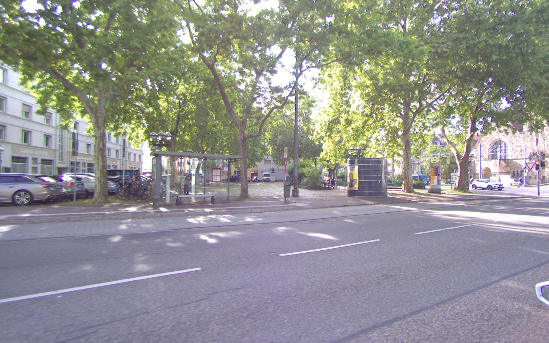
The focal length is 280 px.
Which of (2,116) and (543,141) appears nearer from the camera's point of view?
(2,116)

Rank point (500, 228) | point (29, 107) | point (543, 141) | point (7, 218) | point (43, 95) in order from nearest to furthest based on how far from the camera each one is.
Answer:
point (500, 228), point (7, 218), point (43, 95), point (29, 107), point (543, 141)

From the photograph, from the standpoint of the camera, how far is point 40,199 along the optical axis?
556 inches

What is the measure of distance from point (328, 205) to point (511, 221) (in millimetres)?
7900

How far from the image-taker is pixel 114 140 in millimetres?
58659

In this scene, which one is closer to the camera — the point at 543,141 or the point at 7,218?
the point at 7,218

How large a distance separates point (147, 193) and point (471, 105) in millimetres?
29964

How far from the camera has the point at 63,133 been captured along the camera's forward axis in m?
41.8

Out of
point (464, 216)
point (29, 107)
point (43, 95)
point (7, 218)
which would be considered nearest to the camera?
point (7, 218)

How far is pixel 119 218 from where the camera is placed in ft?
32.7

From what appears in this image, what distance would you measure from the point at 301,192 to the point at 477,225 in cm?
1397

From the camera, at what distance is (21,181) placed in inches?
496

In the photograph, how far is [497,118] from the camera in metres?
31.9

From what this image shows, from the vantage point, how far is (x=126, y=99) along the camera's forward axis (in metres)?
24.0

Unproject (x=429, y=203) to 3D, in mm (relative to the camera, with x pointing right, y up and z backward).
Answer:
(9128, -1687, -16769)

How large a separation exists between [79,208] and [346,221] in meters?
10.3

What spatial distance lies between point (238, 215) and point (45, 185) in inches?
370

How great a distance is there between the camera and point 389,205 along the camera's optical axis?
50.5ft

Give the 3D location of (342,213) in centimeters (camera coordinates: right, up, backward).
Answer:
(289, -168, -1231)

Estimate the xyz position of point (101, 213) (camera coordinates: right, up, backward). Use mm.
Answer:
(-6370, -1392, -10217)

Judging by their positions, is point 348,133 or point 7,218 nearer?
point 7,218

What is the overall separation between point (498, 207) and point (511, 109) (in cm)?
2293

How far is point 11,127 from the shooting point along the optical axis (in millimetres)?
32112
